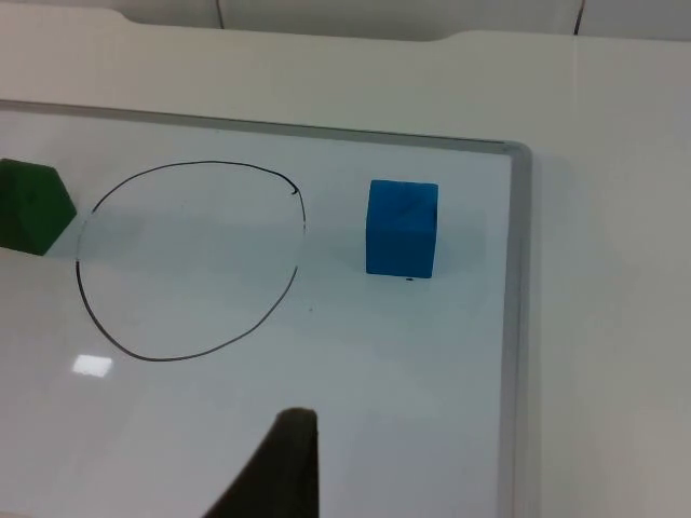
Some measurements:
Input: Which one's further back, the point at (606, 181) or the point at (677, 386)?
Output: The point at (606, 181)
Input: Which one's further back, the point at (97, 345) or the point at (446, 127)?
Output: The point at (446, 127)
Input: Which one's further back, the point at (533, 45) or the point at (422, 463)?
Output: The point at (533, 45)
